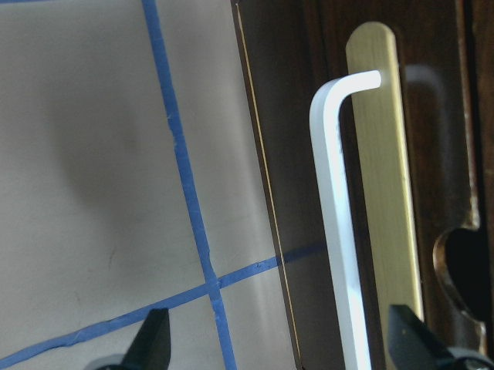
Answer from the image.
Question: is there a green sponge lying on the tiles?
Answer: no, there isn't

Question: How far is it from the fingertips to the point at (x=439, y=115)? I need it in inches.
Answer: Roughly 4 inches

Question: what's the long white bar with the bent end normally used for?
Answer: pulling something open

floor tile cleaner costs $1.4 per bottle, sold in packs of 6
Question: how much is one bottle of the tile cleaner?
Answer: $1.4

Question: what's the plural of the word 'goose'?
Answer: geese

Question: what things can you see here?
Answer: white handle, yellowish backing strip, dark brown panel, tiles with blue lines, black gripper tips

